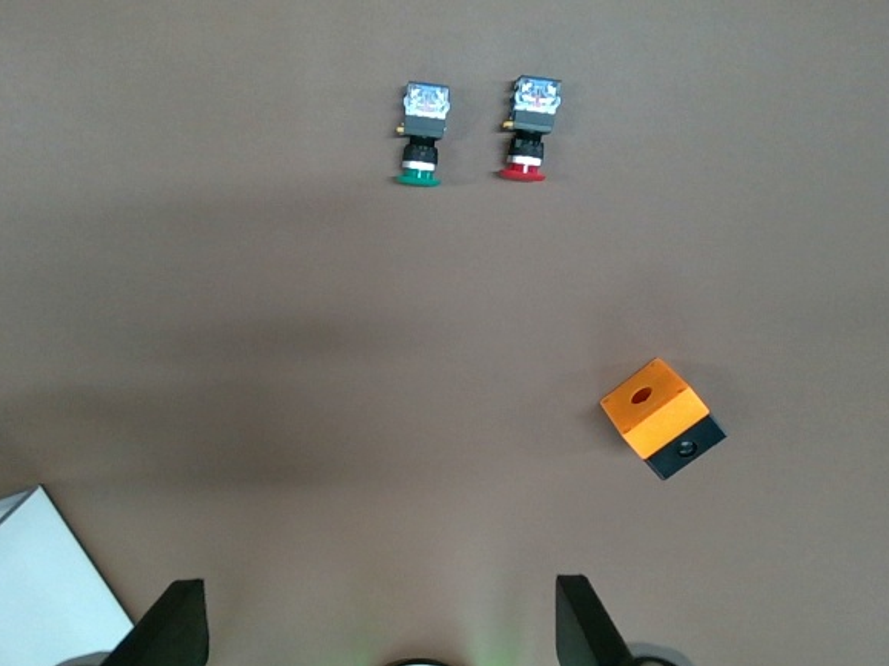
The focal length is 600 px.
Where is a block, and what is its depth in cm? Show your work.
Location: (654, 407)
Edge pixels: (631, 377), (693, 460)
Span in pixels = sqrt((693 - 631)**2 + (460 - 377)**2) = 104 px
Real span ~ 9.4 cm
Distance from the camera = focal length * real span / span in pixels = 600 * 9.4 / 104 = 54.2 cm
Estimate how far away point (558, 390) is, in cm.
59.2
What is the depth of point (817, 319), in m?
0.566
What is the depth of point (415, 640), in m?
0.716
